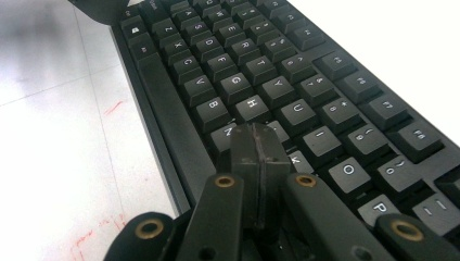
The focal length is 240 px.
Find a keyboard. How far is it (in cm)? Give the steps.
Pixel: (260, 65)
Endpoints: (133, 94), (441, 132)
Apparent size = √((441 − 133)² + (132 − 94)²) = 310 px
Physical size ≈ 16.4 cm
Distance from the camera = focal length × physical size ÷ apparent size = 240 × 16.4 ÷ 310 = 12.7 cm
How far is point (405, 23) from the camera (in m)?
0.185
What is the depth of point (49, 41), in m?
0.193
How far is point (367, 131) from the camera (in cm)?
11.2
